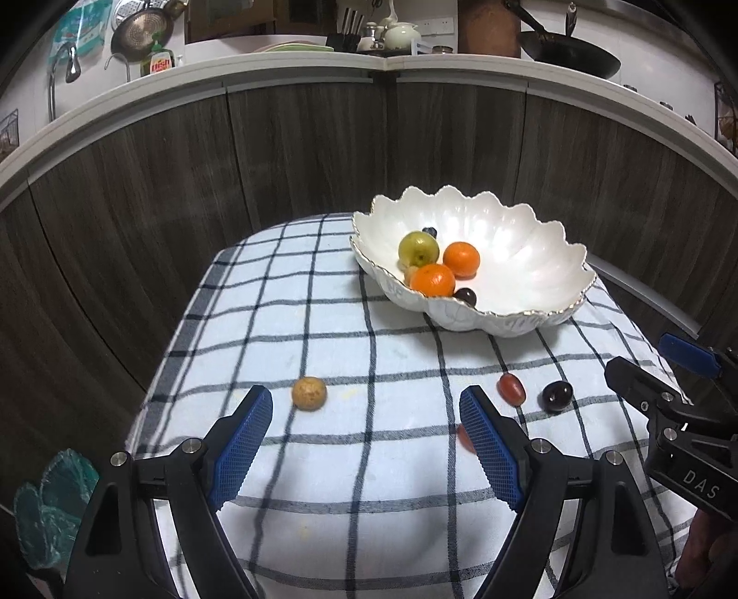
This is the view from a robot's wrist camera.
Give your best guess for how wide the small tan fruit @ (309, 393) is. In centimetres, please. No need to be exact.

3 centimetres

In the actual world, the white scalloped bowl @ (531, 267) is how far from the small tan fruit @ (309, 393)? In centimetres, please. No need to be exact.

32 centimetres

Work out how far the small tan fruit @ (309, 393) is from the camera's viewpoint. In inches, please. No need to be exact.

8 inches

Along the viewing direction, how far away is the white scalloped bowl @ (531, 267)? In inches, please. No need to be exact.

13 inches

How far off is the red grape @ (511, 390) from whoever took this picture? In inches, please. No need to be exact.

8 inches

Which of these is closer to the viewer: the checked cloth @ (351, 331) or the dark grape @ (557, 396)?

the dark grape

